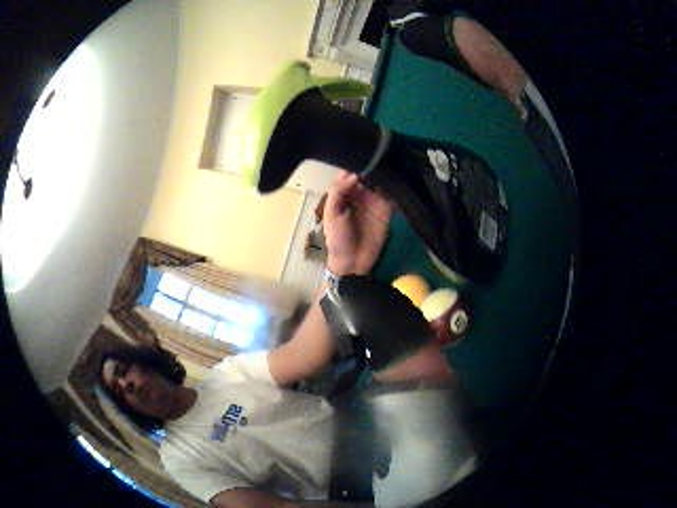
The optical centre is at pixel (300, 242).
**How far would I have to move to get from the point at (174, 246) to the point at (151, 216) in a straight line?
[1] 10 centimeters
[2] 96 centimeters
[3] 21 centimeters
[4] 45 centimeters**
[2] 96 centimeters

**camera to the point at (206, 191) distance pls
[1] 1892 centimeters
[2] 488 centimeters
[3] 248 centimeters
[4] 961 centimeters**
[3] 248 centimeters

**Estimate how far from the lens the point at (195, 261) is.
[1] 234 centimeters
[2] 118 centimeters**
[1] 234 centimeters

